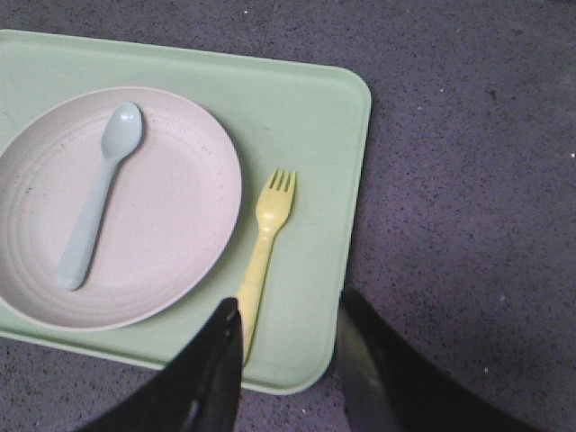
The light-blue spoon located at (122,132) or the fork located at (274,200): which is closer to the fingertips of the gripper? fork
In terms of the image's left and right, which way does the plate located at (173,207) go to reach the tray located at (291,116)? right
